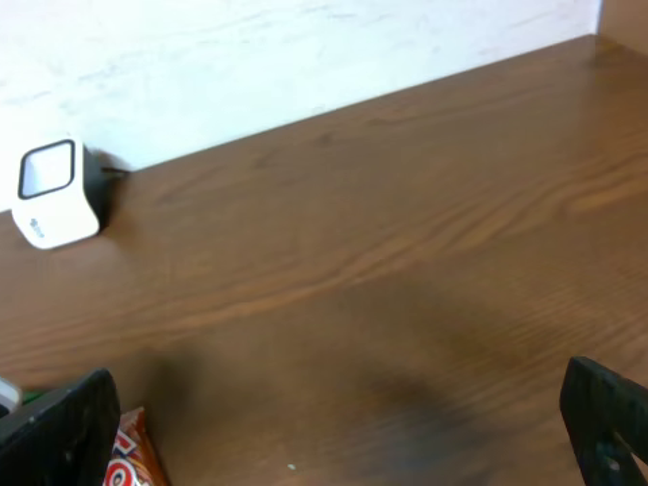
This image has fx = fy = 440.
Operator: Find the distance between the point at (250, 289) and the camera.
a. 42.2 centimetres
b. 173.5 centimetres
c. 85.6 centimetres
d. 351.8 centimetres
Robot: a.
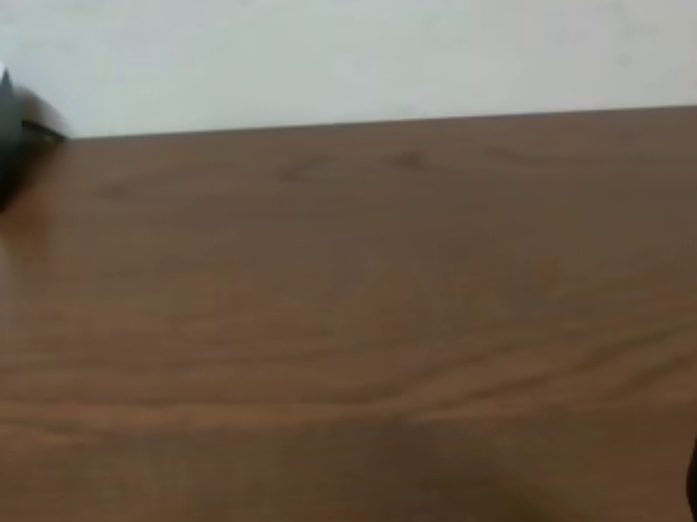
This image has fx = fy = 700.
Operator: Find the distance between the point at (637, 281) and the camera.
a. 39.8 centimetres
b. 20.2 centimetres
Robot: a.
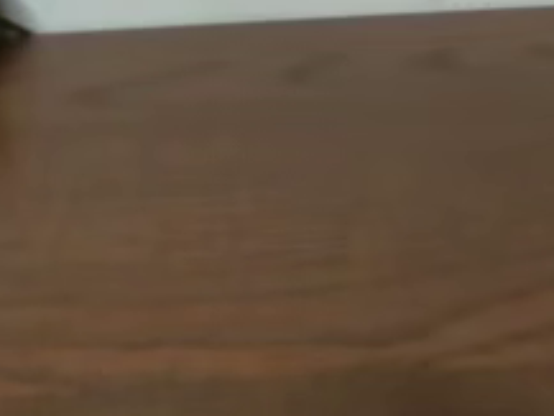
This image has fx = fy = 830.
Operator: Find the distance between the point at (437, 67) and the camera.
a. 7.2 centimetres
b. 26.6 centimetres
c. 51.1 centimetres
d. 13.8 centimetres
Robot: c.
